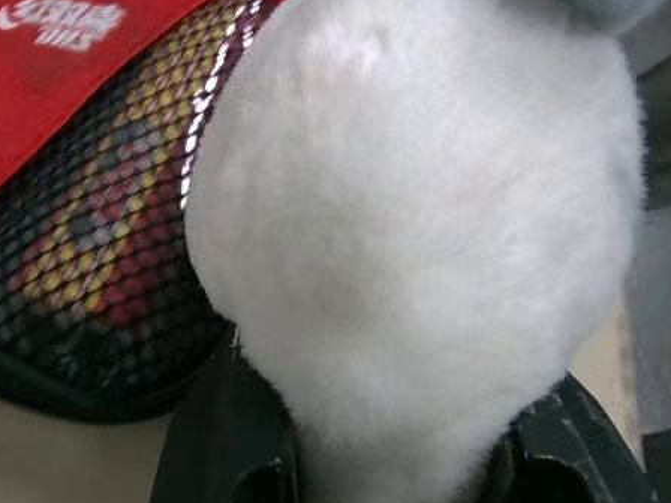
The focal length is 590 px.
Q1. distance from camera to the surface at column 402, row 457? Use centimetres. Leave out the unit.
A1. 6.2

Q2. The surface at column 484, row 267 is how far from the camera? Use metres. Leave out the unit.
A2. 0.056

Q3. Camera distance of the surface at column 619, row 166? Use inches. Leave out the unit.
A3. 2.5

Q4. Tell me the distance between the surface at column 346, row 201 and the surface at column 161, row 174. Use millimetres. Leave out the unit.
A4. 68

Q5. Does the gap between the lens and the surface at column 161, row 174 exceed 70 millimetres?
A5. Yes

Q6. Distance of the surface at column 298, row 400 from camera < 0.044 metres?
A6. No

